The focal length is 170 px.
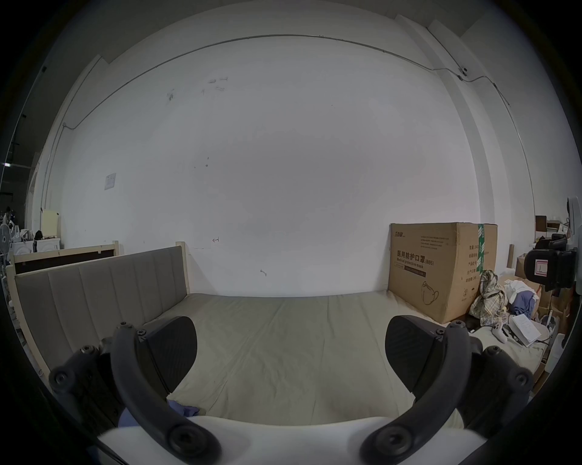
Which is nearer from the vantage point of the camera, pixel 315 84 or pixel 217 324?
pixel 217 324

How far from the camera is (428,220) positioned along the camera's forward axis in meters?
1.139

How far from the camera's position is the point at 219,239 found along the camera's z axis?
1121mm

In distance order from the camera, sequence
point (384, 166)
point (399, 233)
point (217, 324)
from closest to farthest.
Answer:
point (217, 324), point (399, 233), point (384, 166)

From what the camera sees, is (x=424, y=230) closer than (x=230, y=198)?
Yes

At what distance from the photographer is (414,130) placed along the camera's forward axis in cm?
110.4

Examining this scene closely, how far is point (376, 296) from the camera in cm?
101.4

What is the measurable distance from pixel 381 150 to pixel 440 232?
795 mm

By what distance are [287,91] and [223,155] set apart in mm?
753

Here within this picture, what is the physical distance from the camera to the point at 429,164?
1116 mm

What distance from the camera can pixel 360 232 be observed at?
1.136 meters

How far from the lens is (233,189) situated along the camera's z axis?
3.651ft

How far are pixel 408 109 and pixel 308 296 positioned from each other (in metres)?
1.900

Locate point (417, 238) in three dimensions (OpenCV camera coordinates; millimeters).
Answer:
(737, 31, 834)

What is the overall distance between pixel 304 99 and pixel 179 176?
1144 mm

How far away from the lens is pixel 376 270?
114.7 centimetres

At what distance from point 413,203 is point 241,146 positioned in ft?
4.518

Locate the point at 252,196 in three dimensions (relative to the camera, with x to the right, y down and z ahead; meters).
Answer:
(-0.261, -0.249, 1.117)

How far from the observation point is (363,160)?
111.6cm

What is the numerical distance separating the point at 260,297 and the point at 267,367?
2.169ft

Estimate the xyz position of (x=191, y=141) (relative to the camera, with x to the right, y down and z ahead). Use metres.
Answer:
(-0.796, -0.730, 1.092)

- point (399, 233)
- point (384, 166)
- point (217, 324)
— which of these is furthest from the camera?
point (384, 166)
